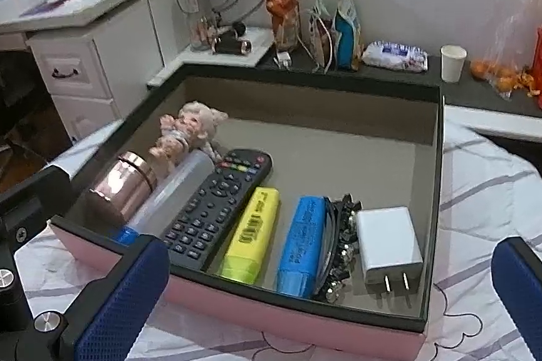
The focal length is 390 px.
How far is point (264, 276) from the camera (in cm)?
25.9
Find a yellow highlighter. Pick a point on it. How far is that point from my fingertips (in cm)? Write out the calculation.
Where the fingertips would meet: at (331, 237), depth ~ 12.9 cm
Yellow highlighter: at (252, 234), depth ~ 27.1 cm
Ahead = object depth - fingertip depth = 27.1 - 12.9 = 14.2 cm
Right of the fingertips ~ -5.6 cm
Down from the fingertips ~ 3.9 cm
Distance = sqrt(ahead**2 + right**2 + down**2) = sqrt(14.2**2 + (-5.6)**2 + 3.9**2) = 15.8 cm
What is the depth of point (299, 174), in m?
0.344
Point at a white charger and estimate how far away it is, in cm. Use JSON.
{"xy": [390, 253], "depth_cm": 24.6}
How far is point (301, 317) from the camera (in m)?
0.197
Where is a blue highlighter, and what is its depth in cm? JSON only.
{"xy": [302, 247], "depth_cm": 26.2}
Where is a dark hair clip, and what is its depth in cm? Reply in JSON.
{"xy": [339, 247], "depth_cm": 26.2}
